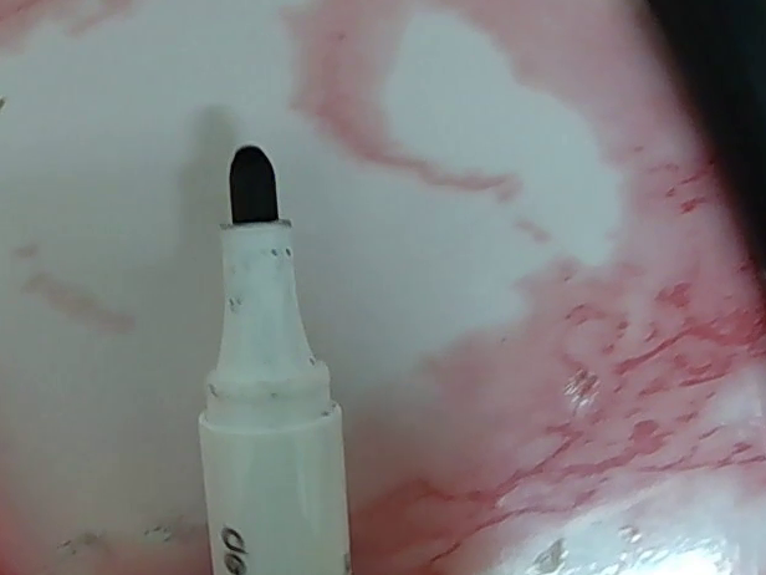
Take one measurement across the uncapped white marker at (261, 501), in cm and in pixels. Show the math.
Real span ≈ 1.4 cm
Opposite edges: (207, 505), (346, 495)
Span in the image = √((346 - 207)² + (505 - 495)²) = 139 px
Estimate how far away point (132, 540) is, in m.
0.092
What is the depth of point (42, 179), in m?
0.091
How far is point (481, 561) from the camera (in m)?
0.093
